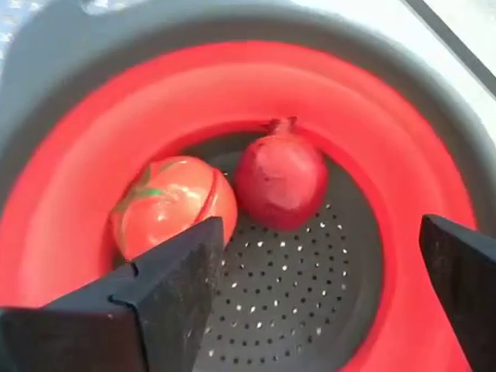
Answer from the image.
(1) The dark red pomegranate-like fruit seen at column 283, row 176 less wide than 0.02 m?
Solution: No
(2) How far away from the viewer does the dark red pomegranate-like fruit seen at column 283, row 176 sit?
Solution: 16.1 cm
